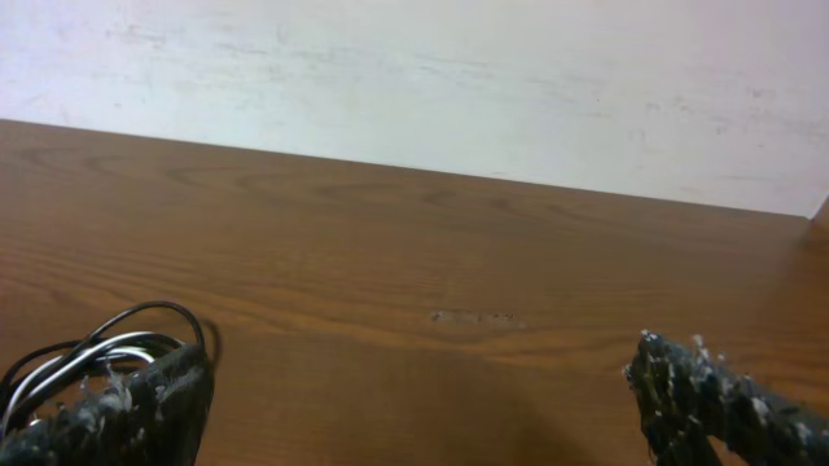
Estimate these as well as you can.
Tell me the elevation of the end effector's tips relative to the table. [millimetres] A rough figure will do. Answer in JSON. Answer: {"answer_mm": 165}
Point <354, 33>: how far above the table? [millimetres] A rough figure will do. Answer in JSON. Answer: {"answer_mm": 167}
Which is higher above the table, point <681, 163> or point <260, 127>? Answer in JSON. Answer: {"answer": "point <681, 163>"}
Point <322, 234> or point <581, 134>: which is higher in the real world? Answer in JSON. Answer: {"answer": "point <581, 134>"}
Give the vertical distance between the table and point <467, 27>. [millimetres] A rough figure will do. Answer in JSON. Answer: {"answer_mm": 189}
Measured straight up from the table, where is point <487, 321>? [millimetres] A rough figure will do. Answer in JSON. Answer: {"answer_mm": 0}
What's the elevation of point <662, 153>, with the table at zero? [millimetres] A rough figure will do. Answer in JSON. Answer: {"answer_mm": 71}
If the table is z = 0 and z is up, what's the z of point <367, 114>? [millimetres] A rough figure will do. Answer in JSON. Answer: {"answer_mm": 71}
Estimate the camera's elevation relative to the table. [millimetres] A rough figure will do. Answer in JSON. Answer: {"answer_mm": 245}
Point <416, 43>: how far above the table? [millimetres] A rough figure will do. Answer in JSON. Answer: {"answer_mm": 165}
